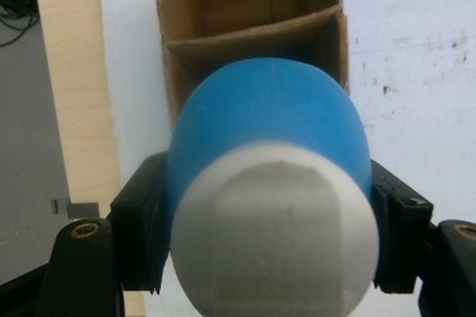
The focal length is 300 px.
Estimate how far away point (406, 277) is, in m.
0.075
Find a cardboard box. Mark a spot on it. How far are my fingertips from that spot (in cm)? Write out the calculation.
Where the fingertips would meet: pixel (254, 168), depth ≈ 11.2 cm
Cardboard box: pixel (227, 24), depth ≈ 31.3 cm
Forward = object depth − fingertip depth = 31.3 − 11.2 = 20.1 cm
Right of the fingertips ≈ -0.9 cm
Down from the fingertips ≈ -14.0 cm
Distance = √(forward² + right² + down²) = √(20.1² + (-0.9)² + (-14.0)²) = 24.5 cm
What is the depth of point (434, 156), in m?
0.308
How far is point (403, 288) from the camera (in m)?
0.076
